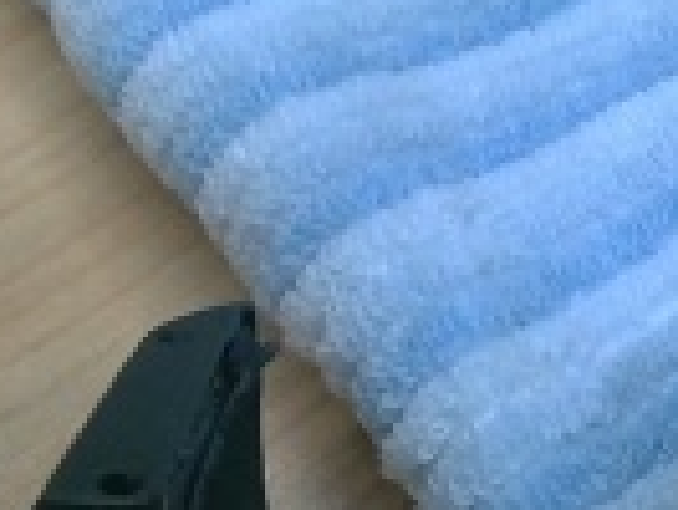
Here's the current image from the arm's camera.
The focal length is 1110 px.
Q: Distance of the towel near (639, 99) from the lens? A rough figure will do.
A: 139 mm
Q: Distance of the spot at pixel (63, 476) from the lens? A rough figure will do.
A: 73 mm
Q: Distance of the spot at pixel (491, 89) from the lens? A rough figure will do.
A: 137 mm
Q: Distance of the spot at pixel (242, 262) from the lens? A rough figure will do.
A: 127 mm
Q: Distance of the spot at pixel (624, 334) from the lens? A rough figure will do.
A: 119 mm
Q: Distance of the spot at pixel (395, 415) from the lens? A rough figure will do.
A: 114 mm
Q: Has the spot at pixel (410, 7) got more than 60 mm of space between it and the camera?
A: yes
